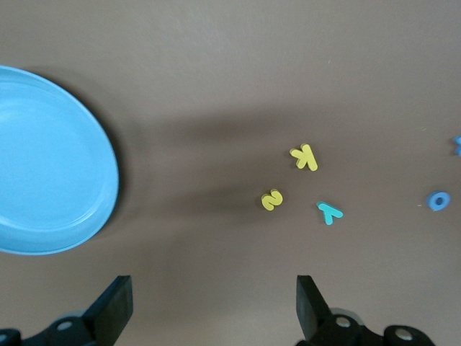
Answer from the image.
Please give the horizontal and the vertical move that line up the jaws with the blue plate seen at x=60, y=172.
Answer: 0.176 m to the left, 0.054 m up.
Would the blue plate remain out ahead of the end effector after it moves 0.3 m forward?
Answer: No.
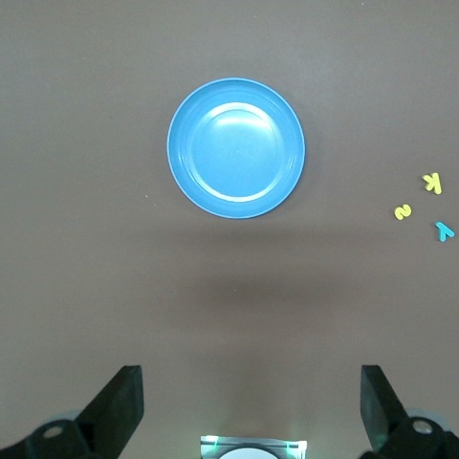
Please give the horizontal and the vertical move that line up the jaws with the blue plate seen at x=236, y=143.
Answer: 0.049 m to the left, 0.161 m up.
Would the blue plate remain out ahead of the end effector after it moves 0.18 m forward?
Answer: Yes.
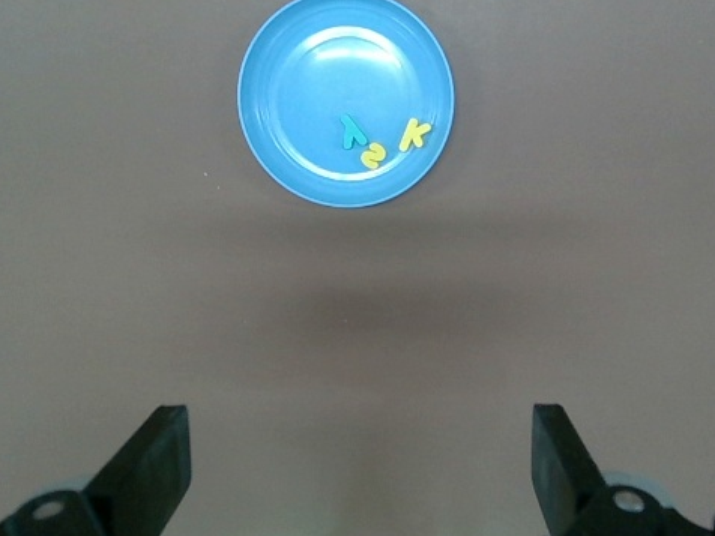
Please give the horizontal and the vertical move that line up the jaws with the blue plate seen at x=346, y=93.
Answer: 0.041 m to the left, 0.125 m up.
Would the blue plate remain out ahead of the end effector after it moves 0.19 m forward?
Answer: Yes.
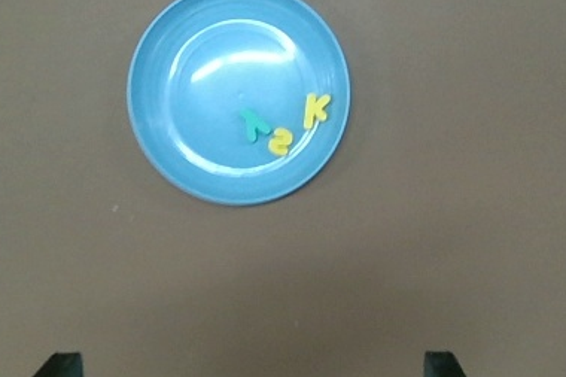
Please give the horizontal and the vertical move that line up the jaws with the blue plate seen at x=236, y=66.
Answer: 0.042 m to the left, 0.104 m up.
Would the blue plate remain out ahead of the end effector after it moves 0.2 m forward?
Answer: Yes.
